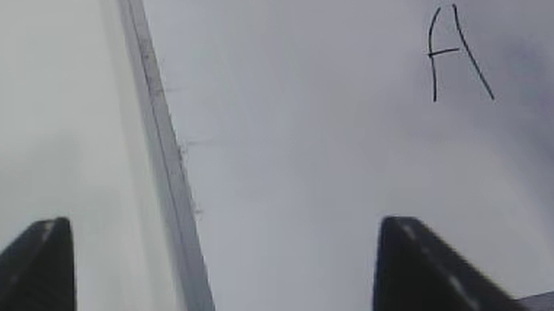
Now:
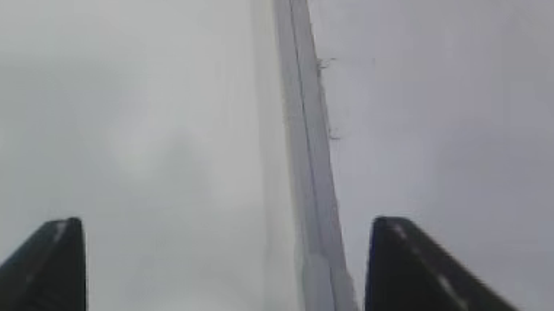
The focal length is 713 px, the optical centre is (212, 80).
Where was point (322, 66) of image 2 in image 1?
[182, 151]
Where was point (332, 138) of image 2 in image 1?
[196, 212]
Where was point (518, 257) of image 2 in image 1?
[341, 284]
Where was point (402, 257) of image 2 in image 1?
on the gripper
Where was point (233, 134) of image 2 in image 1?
[117, 221]
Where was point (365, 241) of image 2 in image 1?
[229, 293]
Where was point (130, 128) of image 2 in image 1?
hidden
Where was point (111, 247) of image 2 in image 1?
out of view
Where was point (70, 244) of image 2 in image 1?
on the gripper
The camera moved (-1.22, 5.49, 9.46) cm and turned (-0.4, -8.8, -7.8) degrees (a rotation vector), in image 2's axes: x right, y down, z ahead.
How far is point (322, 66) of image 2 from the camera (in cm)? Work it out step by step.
In image 1: (182, 151)
Lens distortion: small
Corrected for the turn = (182, 151) rotated by (0.4, 8.8, 7.8) degrees = (282, 149)
Parallax in y = 149 - 66 = 83 px
Pixels from centre = 149 - 80 = 69 px
Depth = (focal length · move down - pixels from centre · move ahead) / parallax = (713 · 5.49 - 69 · 9.46) / 83 = (3914.37 - 652.74) / 83 = 3261.63 / 83 = 39.3 cm
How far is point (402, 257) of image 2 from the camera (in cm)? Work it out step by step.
In image 1: it moves with the camera, so can't triangulate
Estimated depth ≈ 10.0 cm
